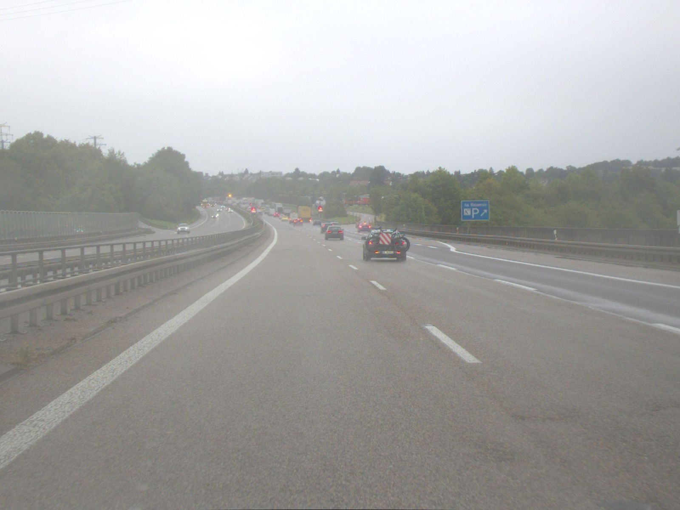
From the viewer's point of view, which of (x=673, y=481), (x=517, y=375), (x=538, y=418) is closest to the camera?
(x=673, y=481)

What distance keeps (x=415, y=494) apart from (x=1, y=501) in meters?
2.34

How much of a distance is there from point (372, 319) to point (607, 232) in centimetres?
5452

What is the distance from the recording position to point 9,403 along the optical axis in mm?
12548

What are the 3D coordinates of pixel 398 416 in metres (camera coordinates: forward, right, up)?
(11.87, 0.48, -1.30)

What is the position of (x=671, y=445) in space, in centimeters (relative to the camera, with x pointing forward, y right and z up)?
(1038, 236, -134)

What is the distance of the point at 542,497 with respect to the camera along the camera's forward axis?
27.5 feet

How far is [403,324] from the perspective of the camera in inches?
888

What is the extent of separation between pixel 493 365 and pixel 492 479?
7.26 m

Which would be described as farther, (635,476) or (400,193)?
(400,193)

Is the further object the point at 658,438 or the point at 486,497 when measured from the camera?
the point at 658,438

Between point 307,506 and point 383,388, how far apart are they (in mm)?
5759

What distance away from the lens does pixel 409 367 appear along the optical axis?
15967 mm

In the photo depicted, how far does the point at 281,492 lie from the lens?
8.53m

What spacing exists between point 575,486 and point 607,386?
18.7 ft

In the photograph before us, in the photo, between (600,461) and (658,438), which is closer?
(600,461)

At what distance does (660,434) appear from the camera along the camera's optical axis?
1103cm

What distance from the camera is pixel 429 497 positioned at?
27.3 ft

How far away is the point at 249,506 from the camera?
26.2 ft

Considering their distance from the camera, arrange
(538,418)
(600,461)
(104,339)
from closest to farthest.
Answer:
(600,461) < (538,418) < (104,339)

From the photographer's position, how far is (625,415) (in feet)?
39.0

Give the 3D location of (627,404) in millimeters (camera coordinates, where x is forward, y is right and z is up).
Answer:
(12649, 2488, -1287)

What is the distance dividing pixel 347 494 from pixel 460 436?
2.42 meters
